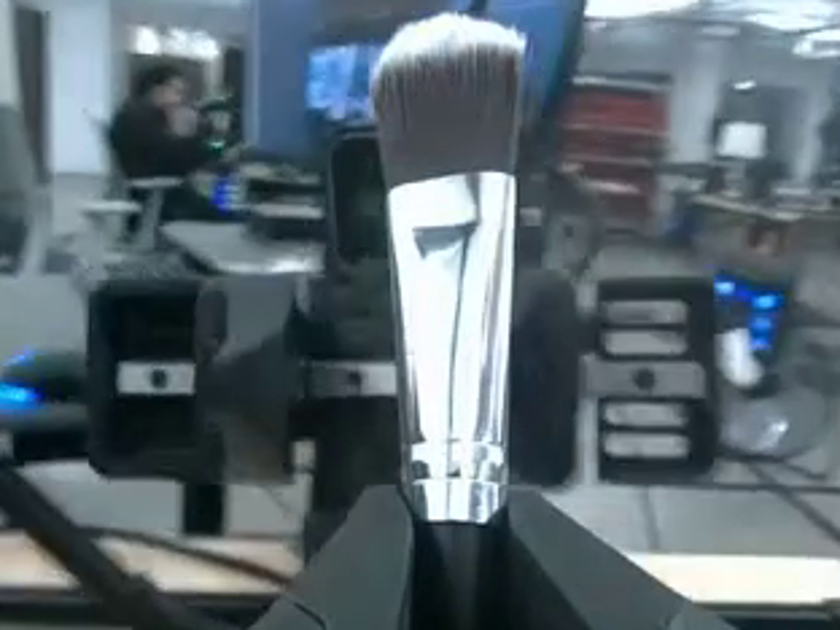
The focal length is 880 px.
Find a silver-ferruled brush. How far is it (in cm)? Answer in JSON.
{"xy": [450, 71], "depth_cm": 10.5}
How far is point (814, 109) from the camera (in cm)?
423.6
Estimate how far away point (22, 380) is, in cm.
75.7
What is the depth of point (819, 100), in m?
4.227
